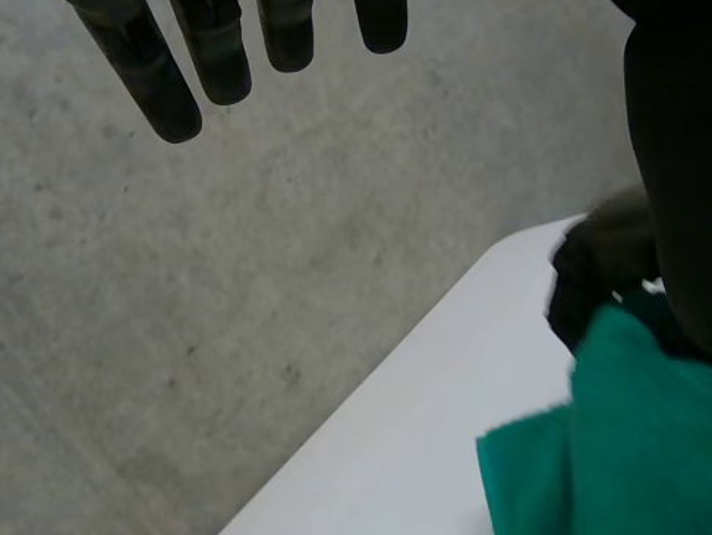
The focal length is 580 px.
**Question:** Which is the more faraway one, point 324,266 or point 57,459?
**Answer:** point 324,266

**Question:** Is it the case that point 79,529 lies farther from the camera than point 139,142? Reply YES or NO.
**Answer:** NO

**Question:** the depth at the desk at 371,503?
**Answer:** 20.2 inches

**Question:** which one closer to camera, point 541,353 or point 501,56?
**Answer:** point 541,353

